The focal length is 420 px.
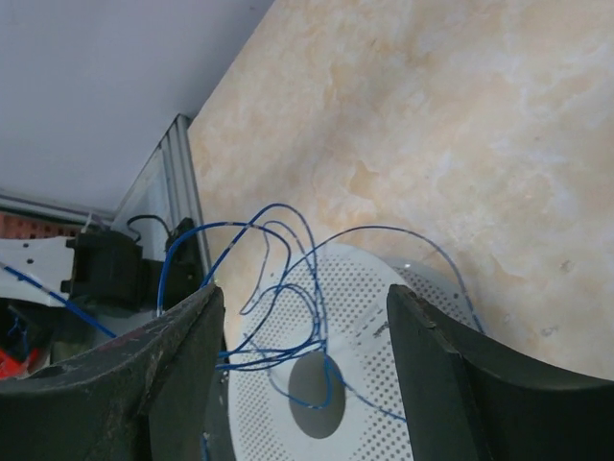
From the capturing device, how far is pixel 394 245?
1.070ft

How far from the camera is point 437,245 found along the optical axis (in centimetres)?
29.7

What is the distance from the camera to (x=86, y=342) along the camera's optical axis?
0.791 metres

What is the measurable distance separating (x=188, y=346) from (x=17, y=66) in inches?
25.51

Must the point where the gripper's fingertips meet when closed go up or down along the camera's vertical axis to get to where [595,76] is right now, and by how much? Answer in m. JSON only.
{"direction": "up", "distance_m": 0.113}

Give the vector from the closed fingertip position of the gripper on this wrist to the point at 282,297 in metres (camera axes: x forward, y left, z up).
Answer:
(0.162, 0.018, -0.028)

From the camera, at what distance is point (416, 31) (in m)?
0.351

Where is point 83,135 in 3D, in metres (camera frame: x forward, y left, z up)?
(0.686, 0.365, 0.155)

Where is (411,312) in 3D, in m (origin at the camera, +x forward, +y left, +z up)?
(0.113, -0.029, -0.023)

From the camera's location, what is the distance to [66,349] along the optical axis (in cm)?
77.7

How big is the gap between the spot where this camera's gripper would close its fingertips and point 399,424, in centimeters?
11.8

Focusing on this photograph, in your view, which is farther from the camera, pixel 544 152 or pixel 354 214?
pixel 354 214

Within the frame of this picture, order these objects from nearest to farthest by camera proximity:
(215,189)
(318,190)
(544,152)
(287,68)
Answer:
(544,152), (318,190), (287,68), (215,189)

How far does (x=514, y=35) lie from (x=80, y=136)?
65.3 centimetres

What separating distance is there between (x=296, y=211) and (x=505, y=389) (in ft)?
1.210

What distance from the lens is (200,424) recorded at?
116 millimetres

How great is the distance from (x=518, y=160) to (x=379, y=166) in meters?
0.117

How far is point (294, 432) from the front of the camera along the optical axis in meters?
0.278

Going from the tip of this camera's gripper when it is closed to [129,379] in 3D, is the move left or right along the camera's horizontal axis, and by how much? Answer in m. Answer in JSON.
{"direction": "left", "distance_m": 0.031}

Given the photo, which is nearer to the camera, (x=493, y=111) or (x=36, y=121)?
(x=493, y=111)

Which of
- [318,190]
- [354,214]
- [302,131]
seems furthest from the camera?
[302,131]

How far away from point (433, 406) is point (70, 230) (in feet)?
2.858

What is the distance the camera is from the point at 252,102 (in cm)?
53.2

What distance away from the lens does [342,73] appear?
414 mm

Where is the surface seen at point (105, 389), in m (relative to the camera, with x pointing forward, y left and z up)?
(0.063, 0.031, -0.024)

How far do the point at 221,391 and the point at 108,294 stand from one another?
0.528ft

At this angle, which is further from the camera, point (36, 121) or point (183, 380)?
point (36, 121)
